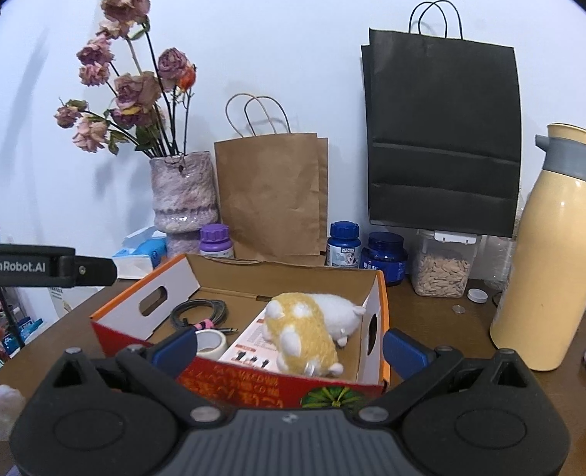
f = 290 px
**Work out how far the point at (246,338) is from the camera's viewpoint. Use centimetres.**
Estimated at 31.9 cm.

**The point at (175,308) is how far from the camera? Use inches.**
The depth is 15.9 in.

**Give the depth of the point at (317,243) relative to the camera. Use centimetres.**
50.7 cm or so.

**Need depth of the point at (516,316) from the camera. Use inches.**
Close to 10.7 in.

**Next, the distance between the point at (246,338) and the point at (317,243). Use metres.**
Roughly 0.238 m.

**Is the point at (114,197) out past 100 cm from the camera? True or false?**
false

